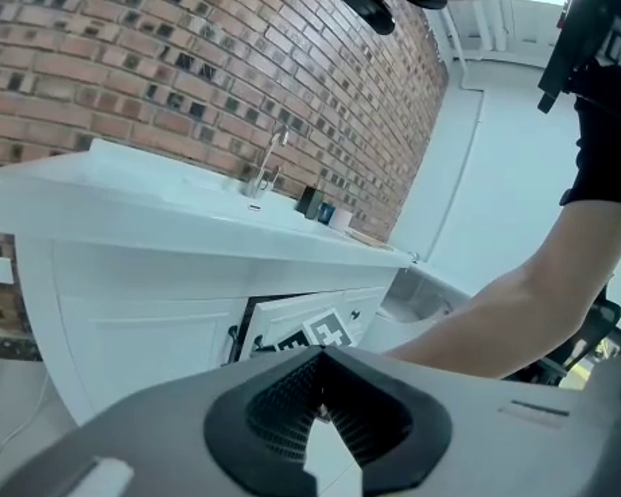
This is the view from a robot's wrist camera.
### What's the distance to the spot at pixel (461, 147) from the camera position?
approx. 133.3 cm

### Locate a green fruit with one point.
I don't see the green fruit anywhere in the frame.

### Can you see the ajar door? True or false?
true

